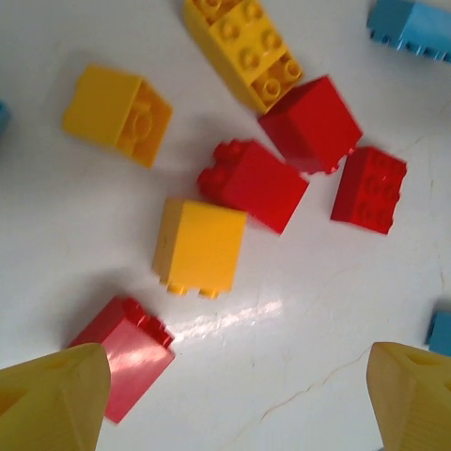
Would the tipped red lego near <123, 353> be close enough for the gripper fingertips to reach if they can move at most 10 centimeters in a straight line? Write 1 for yes and 0 for no.
Answer:
1
The gripper should back off from the yellow lego near <200, 246>; which way should it move sideways?
Answer:
Right.
in the photo, does the tipped red lego near <123, 353> have to go down or up to get to the yellow lego near <200, 246>?
Answer:
Up.
